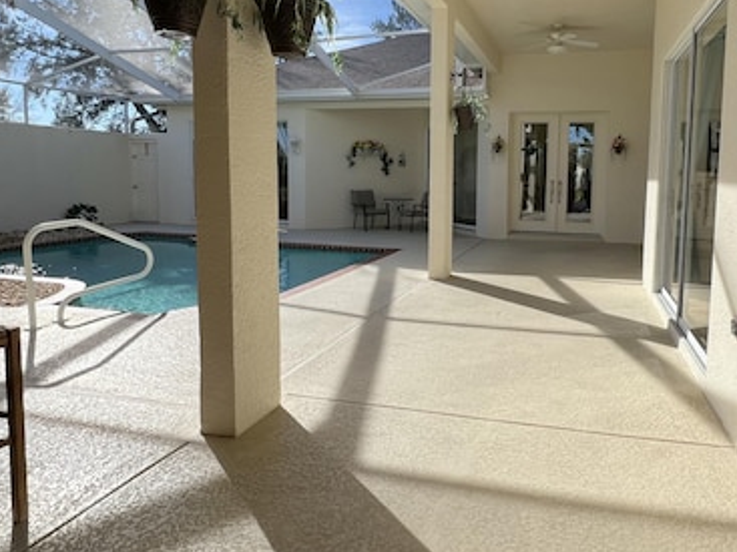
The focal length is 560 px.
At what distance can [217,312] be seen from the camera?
2510 mm

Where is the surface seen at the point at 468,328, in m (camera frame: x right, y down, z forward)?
(0.76, 0.37, 4.15)

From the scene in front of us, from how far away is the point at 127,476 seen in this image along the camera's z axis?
235cm

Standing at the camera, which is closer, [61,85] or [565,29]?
[565,29]

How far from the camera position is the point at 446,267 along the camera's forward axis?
6.09 meters

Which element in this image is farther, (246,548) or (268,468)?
(268,468)

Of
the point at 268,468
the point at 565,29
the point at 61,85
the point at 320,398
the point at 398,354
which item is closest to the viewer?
the point at 268,468

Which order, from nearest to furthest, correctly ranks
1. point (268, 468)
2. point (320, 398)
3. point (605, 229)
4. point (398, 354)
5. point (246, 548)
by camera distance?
point (246, 548), point (268, 468), point (320, 398), point (398, 354), point (605, 229)

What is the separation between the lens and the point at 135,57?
10.1 m

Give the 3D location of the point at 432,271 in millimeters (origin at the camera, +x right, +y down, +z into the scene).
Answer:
(719, -66, 6000)

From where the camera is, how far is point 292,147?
11.0 metres

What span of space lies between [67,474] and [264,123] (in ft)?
5.18

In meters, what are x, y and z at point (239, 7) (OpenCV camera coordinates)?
(-0.52, -1.13, 2.33)

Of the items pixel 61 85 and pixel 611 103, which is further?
pixel 61 85

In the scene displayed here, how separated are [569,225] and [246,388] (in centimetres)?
751

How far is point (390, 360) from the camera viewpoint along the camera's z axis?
3.52m

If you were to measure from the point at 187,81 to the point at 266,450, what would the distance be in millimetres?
10274

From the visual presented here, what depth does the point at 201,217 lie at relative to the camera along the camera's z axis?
248 cm

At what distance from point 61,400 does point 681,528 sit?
2.79m

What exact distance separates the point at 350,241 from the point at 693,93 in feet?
22.2

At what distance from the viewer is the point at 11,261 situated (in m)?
9.24

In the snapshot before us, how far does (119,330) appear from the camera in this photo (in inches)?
166

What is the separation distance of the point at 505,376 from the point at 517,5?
4909mm
